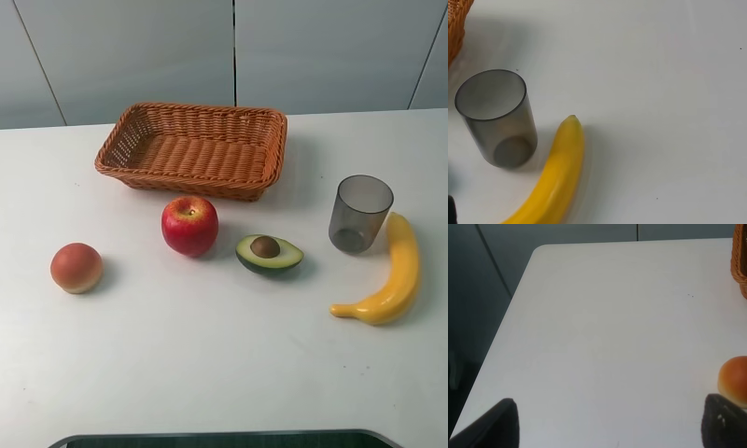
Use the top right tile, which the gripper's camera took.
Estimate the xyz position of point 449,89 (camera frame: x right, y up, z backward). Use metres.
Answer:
(-0.197, 0.030, -0.511)

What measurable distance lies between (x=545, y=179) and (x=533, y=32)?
0.286 meters

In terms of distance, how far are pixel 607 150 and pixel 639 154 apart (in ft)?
0.121

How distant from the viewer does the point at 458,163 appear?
0.434 m

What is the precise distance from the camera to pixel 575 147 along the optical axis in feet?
1.304

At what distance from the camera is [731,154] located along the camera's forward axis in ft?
1.387

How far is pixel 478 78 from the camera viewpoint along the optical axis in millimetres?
372

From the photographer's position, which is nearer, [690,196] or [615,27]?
[690,196]

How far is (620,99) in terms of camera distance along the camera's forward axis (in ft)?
1.589

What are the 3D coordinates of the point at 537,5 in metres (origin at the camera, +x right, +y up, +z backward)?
(-0.098, 0.173, -0.626)

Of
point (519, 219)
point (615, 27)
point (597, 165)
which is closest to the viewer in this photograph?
point (519, 219)

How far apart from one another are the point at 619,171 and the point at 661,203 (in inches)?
2.21

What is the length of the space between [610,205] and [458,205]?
0.156 metres

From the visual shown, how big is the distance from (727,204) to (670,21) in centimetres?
29.6

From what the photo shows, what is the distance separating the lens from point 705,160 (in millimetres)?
420

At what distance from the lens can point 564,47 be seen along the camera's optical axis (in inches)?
21.90

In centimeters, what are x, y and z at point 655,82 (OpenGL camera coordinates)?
(7.5, 3.8, -50.0)

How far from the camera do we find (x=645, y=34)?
1.844ft

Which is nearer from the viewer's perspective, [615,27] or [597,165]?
[597,165]

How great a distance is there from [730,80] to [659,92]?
0.092 metres

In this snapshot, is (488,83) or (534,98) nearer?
(488,83)

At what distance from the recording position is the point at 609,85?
19.76 inches

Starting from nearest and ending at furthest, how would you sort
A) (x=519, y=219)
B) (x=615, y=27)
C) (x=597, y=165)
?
(x=519, y=219) → (x=597, y=165) → (x=615, y=27)
